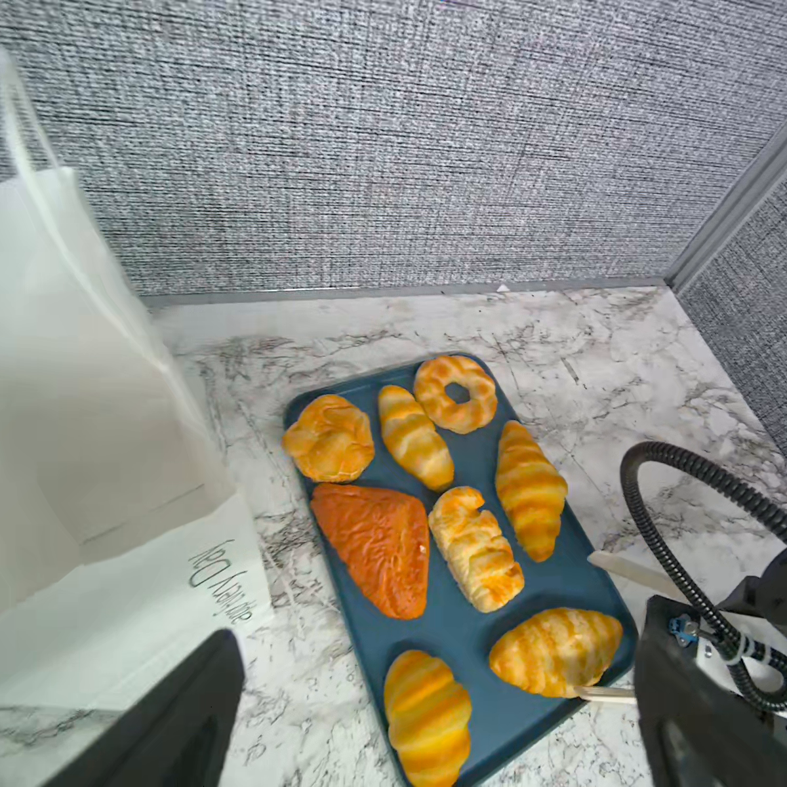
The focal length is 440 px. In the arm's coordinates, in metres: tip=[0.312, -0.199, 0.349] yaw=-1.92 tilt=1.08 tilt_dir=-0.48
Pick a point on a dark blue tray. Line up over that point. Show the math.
Dark blue tray: at (459, 633)
Spot straight below the gripper: (331, 709)
Gap right in the image ≈ 0.113 m
Gap up in the image ≈ 0.056 m
Image right, in the arm's axes = (cos(yaw), sin(yaw)) = (cos(-1.92), sin(-1.92)) = (-0.342, -0.940)
Image up, in the arm's axes = (-sin(yaw), cos(yaw)) = (0.940, -0.342)
Move = gap right × image right + gap up × image up = 0.113 × (-0.342, -0.940) + 0.056 × (0.940, -0.342) = (0.014, -0.125) m
Target = tip + move = (0.312, -0.199) + (0.014, -0.125) = (0.326, -0.324) m
Distance to move = √(0.014² + (-0.125)²) = 0.126 m
Lined up already (within 0.02 m)? 0.126 ≥ 0.02, so no
